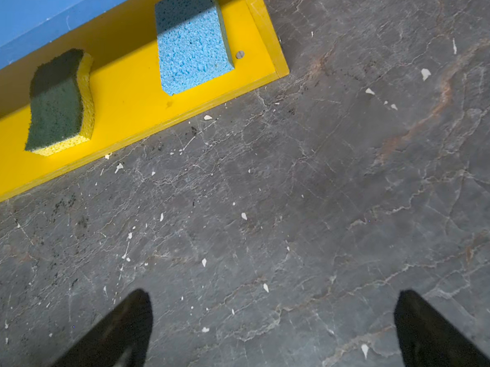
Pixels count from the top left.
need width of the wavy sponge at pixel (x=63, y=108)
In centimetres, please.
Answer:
7.5 cm, roughly.
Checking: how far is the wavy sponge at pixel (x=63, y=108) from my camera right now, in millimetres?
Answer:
Maybe 304 mm.
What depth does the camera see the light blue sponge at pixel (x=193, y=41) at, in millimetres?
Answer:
296 mm from the camera.
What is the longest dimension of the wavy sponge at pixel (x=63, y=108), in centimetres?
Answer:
close to 11.6 cm
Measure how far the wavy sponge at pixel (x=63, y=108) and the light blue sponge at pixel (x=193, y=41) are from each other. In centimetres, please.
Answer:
approx 15.8 cm
